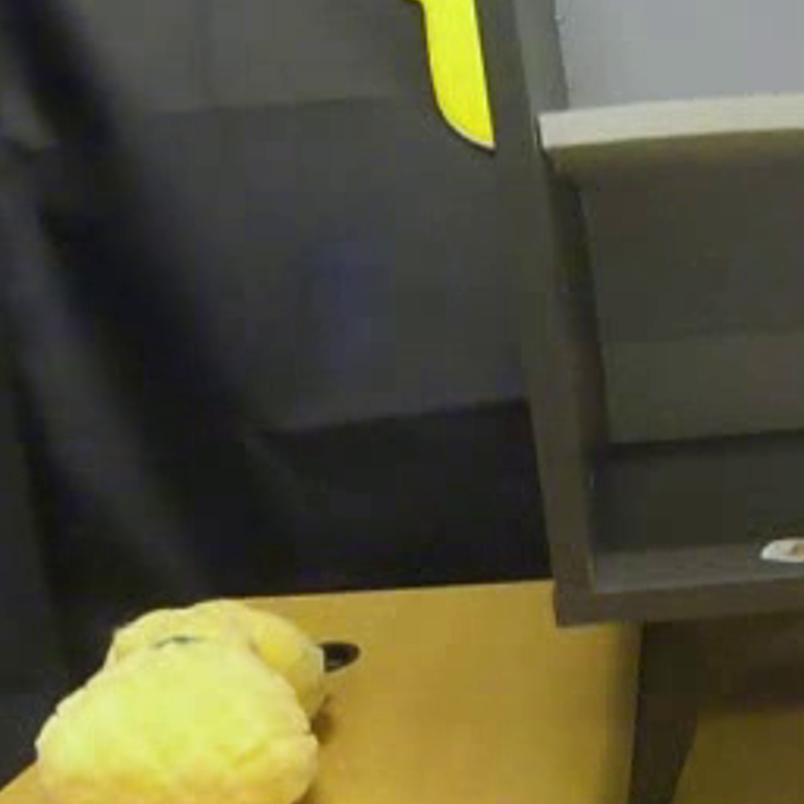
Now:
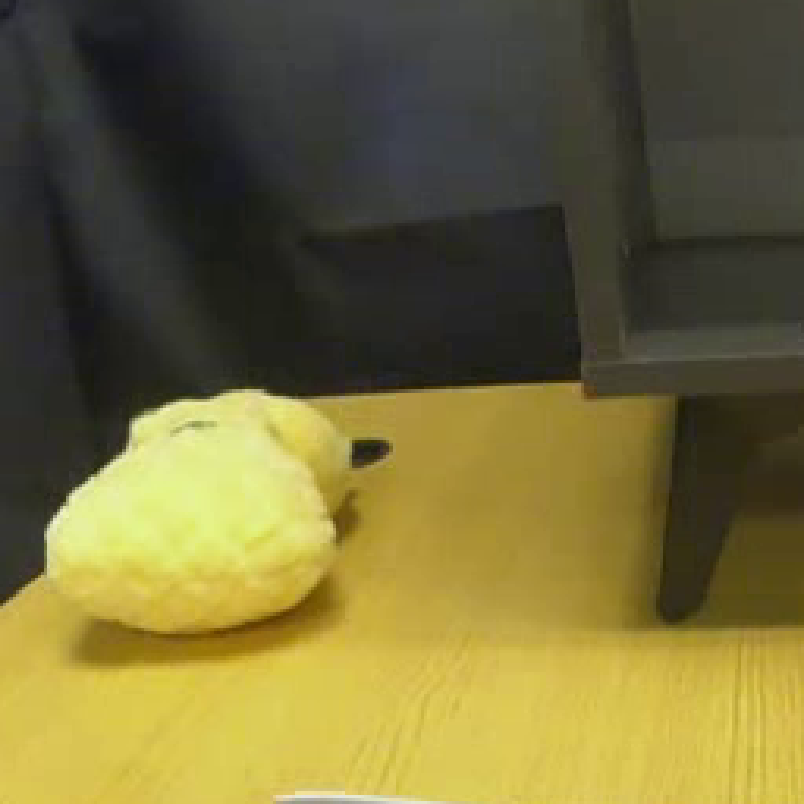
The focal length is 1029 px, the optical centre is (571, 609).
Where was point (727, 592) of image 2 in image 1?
[693, 791]
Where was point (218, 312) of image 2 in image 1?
[183, 503]
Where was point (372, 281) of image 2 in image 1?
[332, 473]
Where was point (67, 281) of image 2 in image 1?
[34, 468]
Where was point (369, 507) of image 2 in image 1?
[343, 712]
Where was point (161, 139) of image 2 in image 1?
[126, 327]
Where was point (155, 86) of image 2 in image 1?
[120, 272]
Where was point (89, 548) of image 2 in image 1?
[82, 759]
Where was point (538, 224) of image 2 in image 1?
[498, 424]
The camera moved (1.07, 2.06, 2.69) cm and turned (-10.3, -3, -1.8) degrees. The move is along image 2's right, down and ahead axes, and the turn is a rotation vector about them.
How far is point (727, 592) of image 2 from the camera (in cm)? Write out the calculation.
Match in image 1: (693, 791)
Lens distortion: too large to triangulate
Depth by eye ≈ 44.1 cm
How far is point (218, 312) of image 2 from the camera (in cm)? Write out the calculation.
Match in image 1: (183, 503)
Lens distortion: too large to triangulate
Depth by eye ≈ 83.7 cm
